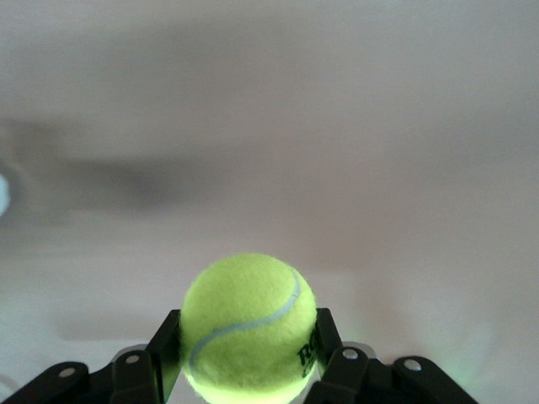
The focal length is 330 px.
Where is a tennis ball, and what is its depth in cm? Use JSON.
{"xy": [248, 317], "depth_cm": 12.4}
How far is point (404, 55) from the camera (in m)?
0.304
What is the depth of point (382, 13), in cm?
28.7
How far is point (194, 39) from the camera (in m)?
0.307
